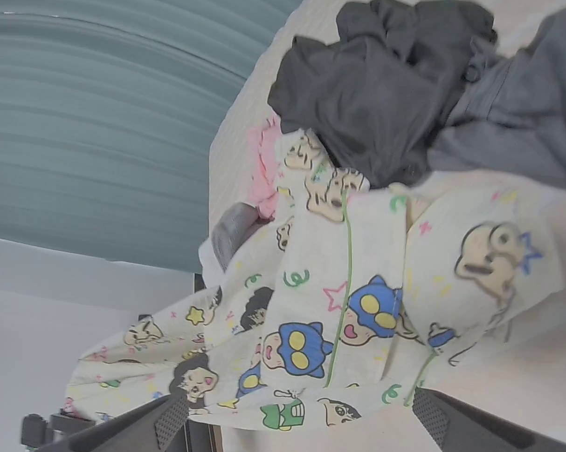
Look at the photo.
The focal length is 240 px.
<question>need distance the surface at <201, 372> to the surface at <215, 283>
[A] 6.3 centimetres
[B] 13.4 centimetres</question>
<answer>[B] 13.4 centimetres</answer>
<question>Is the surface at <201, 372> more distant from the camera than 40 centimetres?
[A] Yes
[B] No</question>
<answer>[B] No</answer>
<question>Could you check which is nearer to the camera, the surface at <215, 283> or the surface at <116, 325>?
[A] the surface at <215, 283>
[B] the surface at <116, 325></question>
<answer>[A] the surface at <215, 283></answer>
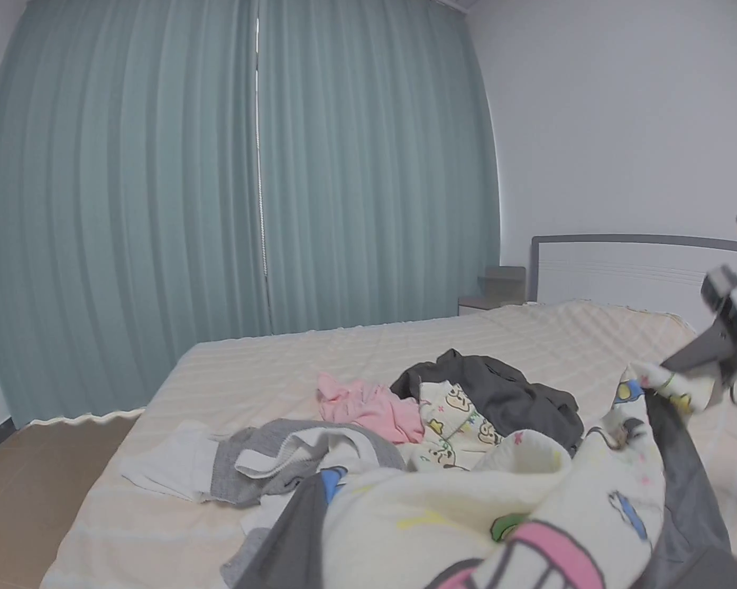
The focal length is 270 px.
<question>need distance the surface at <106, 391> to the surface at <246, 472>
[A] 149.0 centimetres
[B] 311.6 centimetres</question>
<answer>[A] 149.0 centimetres</answer>
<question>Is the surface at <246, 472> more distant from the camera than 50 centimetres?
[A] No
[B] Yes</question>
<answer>[A] No</answer>
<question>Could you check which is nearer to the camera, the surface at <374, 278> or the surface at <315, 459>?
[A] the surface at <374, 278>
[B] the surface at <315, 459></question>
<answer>[B] the surface at <315, 459></answer>
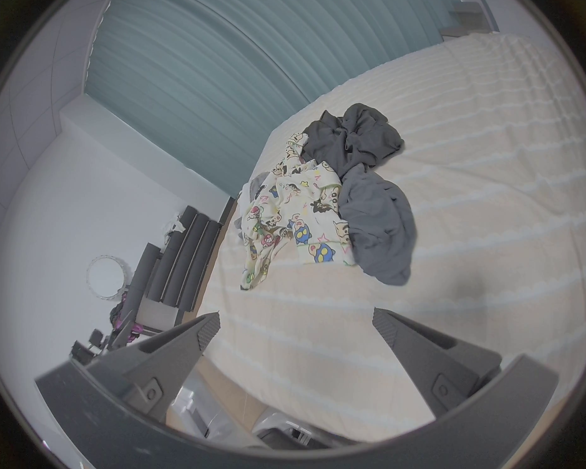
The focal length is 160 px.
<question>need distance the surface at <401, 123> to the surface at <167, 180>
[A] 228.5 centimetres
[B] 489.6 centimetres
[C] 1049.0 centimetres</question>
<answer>[A] 228.5 centimetres</answer>
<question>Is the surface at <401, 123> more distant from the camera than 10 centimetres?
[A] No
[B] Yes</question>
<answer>[B] Yes</answer>
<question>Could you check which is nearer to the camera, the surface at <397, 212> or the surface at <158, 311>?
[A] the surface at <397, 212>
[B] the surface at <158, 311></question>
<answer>[A] the surface at <397, 212></answer>
